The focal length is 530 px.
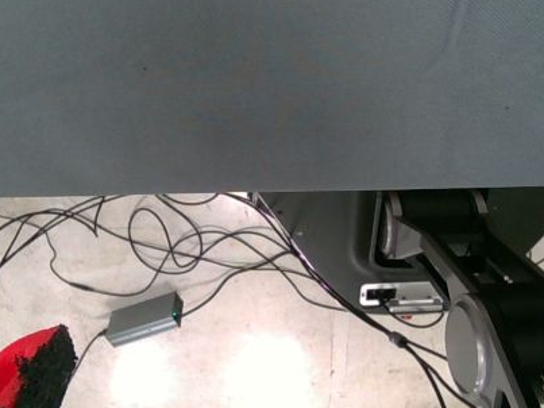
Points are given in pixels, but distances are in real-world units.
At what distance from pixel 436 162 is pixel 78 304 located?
4.598 feet

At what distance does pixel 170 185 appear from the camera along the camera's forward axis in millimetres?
248

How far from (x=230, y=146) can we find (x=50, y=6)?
9.0cm

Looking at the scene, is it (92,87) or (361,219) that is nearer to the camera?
(92,87)

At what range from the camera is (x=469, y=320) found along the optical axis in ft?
1.842

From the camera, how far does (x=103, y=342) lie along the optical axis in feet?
5.076

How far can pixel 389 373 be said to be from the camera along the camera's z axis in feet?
5.506

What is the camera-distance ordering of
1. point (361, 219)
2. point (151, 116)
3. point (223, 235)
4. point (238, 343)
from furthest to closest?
point (238, 343), point (223, 235), point (361, 219), point (151, 116)

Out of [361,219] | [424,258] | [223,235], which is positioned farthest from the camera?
[223,235]

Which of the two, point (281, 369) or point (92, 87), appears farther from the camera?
point (281, 369)

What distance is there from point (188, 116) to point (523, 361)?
43.3 centimetres

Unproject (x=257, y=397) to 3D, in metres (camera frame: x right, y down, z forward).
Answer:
(-0.050, 0.645, 1.715)

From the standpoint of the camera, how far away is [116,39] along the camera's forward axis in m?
0.210

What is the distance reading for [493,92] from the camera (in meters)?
0.230

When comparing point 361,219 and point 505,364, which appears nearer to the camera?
point 505,364

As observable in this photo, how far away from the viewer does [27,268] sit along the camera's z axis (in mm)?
1388

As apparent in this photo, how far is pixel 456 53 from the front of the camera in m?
0.220

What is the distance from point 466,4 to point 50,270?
1385mm

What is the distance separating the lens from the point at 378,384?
5.599 ft

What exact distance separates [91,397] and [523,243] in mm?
1405

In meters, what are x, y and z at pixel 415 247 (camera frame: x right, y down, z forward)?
(0.229, 0.071, 0.844)

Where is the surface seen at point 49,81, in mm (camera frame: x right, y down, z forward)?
(-92, -50, 217)

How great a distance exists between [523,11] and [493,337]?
0.388m
